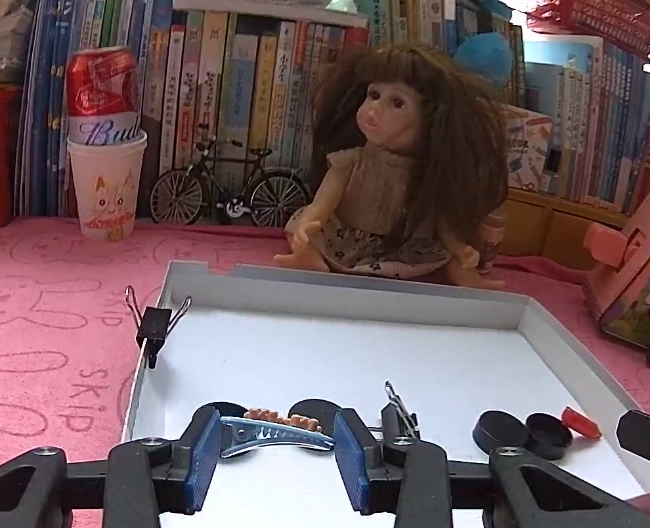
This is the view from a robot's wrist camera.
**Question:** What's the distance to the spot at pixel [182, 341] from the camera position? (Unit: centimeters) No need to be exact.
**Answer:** 30 cm

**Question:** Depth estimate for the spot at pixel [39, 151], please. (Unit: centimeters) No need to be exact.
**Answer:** 44 cm

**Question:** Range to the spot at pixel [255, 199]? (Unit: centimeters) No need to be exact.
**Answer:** 52 cm

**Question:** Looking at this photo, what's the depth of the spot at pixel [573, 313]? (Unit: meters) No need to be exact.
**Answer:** 0.48 m

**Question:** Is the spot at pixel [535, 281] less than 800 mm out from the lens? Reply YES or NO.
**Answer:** YES

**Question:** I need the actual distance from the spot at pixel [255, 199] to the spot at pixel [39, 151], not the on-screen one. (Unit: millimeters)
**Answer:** 241 mm

